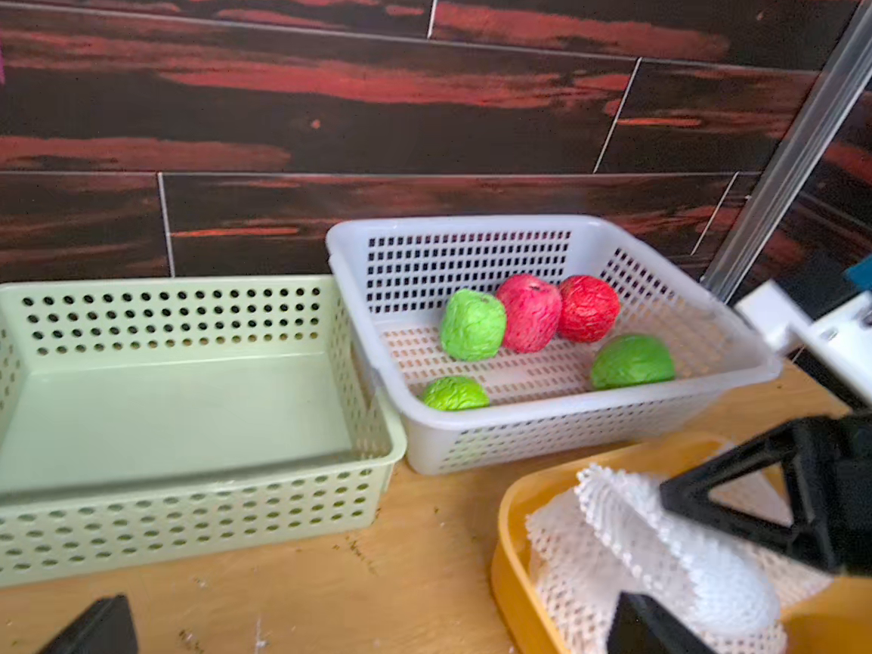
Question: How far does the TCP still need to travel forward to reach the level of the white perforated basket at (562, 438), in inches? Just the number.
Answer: 10.9

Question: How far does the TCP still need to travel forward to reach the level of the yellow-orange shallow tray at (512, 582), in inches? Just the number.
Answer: 5.7

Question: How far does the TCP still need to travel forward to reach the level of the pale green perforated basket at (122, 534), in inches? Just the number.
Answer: 6.1

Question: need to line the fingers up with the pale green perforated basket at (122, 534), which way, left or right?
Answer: left

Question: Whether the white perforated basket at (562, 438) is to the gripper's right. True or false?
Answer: true

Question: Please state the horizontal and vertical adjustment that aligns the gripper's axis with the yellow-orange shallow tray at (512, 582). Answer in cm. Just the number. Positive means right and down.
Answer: [+8.9, +17.2]

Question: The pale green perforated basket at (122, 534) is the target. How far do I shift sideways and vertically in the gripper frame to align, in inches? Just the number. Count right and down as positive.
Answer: [-5.6, +5.8]

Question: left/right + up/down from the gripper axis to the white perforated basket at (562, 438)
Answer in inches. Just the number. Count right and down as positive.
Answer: [+6.5, +6.8]

